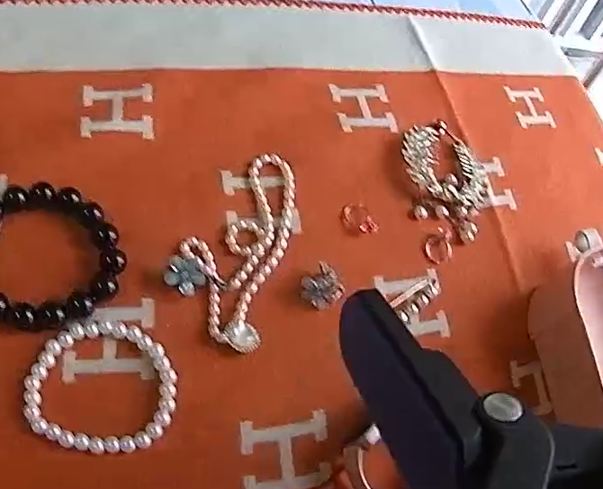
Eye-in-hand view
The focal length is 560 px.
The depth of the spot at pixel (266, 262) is 0.315m.
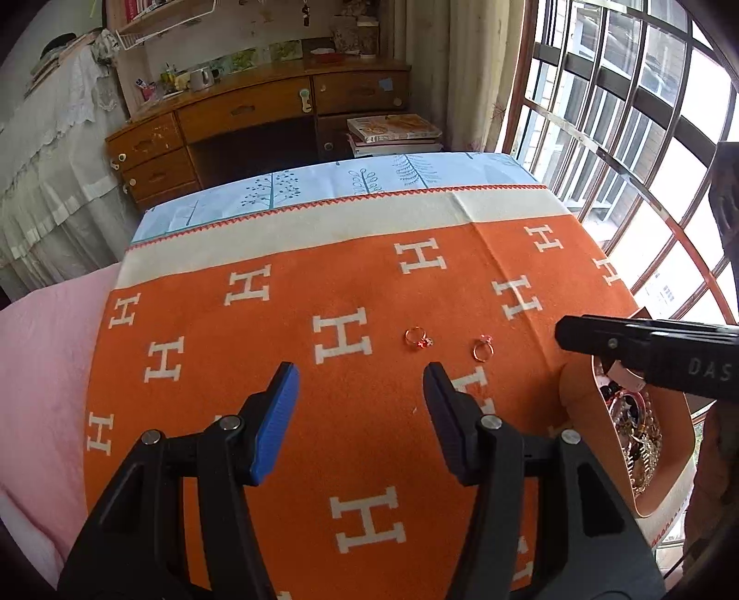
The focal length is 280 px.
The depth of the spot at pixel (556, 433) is 0.169m.
